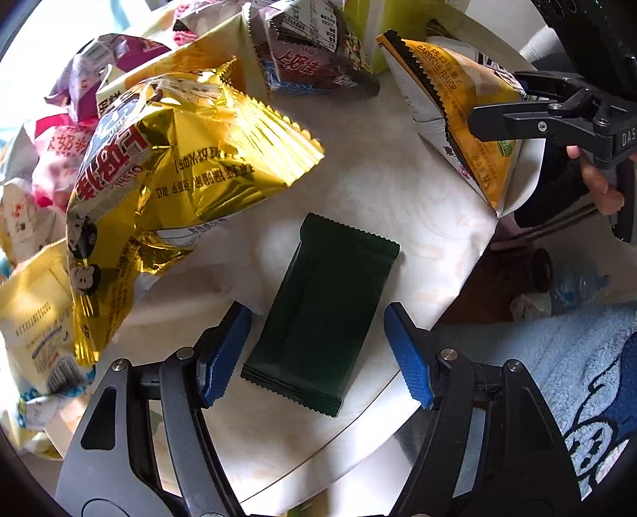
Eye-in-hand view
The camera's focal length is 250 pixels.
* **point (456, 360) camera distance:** 6.6 centimeters.
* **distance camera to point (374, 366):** 10.2 centimeters.
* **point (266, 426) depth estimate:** 9.2 centimeters.
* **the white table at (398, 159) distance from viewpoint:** 12.5 centimeters.
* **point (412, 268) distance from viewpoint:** 11.4 centimeters.
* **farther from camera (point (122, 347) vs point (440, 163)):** Point (440, 163).
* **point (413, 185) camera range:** 12.2 centimeters.
